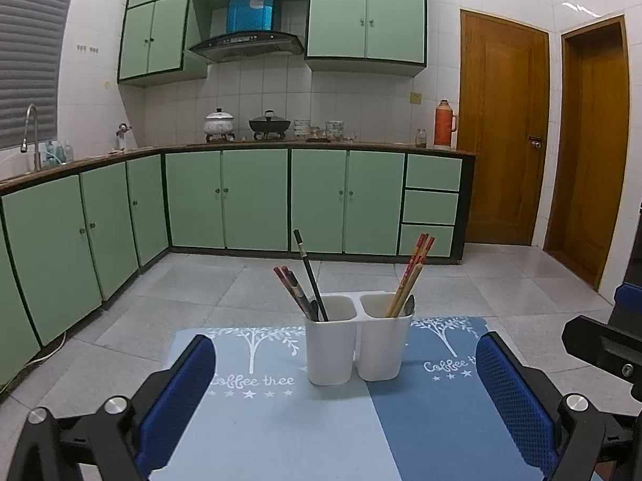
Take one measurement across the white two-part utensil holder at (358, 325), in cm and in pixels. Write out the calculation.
Actual size ≈ 13.9 cm
Edge pixels: (306, 340), (407, 335)
Size in pixels = √((407 - 306)² + (340 - 335)²) = 101 px
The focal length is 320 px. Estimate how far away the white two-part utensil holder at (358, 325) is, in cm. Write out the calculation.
Depth = focal length × actual size / size in pixels = 320 × 13.9 / 101 = 44.0 cm
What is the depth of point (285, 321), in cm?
148.6
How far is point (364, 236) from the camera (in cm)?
213.4
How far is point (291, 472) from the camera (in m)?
0.300
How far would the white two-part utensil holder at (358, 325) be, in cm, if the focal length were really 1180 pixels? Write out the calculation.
Depth = focal length × actual size / size in pixels = 1180 × 13.9 / 101 = 162.4 cm
